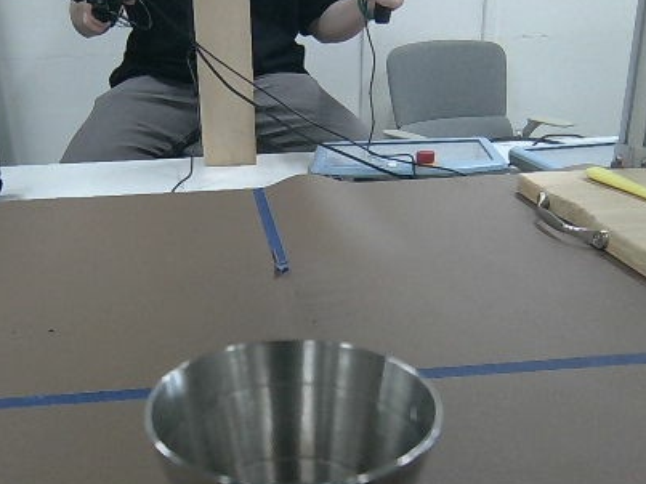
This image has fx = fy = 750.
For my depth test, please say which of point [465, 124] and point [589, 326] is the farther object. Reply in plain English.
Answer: Point [465, 124] is more distant.
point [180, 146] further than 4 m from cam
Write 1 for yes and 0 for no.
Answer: 0
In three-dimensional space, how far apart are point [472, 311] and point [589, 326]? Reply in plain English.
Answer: I get 0.06 m.
